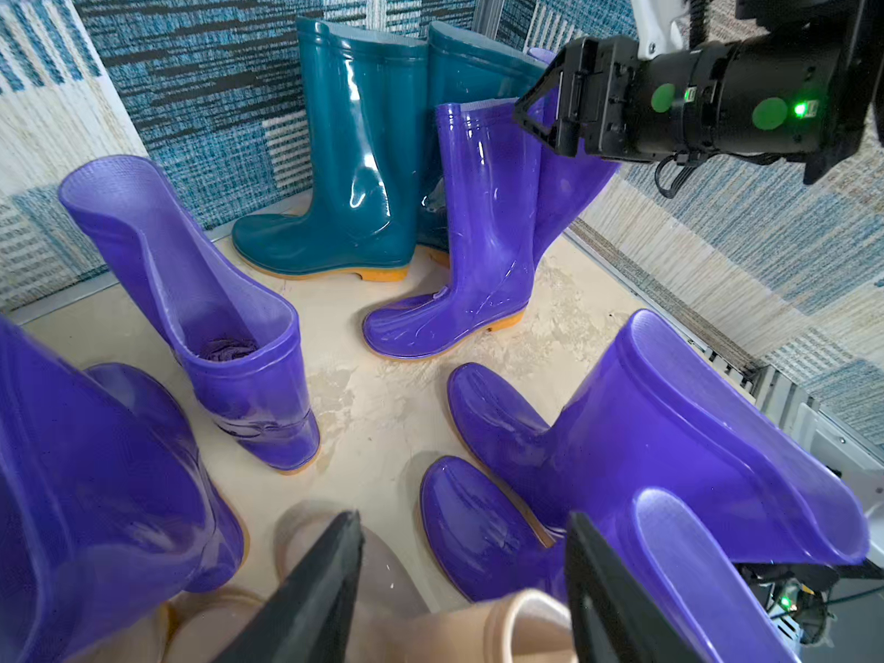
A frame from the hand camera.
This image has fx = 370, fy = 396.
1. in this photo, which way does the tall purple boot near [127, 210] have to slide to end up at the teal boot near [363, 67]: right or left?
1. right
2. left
1
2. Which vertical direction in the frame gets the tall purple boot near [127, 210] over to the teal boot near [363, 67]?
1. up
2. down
1
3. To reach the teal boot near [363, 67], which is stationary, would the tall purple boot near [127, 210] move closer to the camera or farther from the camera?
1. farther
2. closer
1
